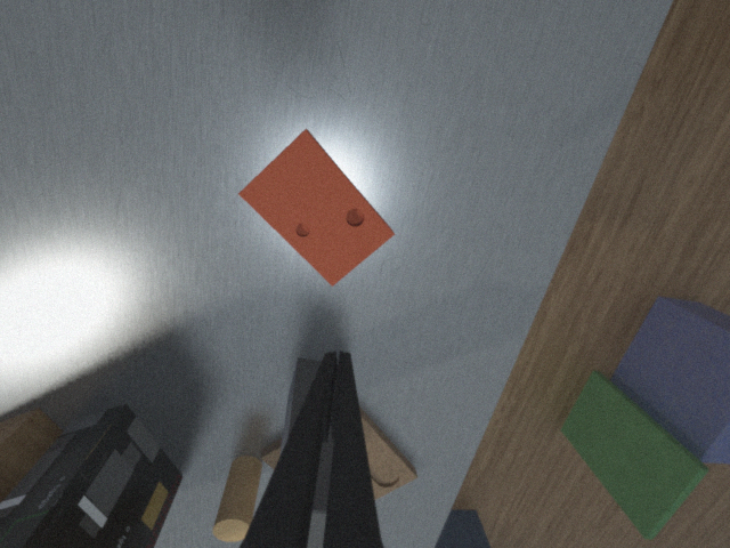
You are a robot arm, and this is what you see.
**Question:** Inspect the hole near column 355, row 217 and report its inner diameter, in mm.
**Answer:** 11 millimetres

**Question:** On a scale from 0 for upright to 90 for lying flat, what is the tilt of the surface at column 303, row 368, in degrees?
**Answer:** 0°

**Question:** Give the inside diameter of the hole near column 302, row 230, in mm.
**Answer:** 8 millimetres

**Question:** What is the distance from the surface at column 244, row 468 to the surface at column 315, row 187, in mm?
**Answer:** 229 millimetres

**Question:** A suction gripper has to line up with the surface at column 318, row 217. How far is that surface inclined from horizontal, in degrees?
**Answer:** 0°

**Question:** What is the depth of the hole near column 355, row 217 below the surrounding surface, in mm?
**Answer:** 6 millimetres

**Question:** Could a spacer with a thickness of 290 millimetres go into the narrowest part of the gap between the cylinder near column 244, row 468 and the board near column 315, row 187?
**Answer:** No

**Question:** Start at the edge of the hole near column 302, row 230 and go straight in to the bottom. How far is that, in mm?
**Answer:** 3 millimetres

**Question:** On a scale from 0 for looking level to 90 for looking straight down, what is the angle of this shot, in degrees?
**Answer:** 66°

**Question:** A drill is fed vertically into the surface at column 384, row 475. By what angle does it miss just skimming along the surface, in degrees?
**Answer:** 90°

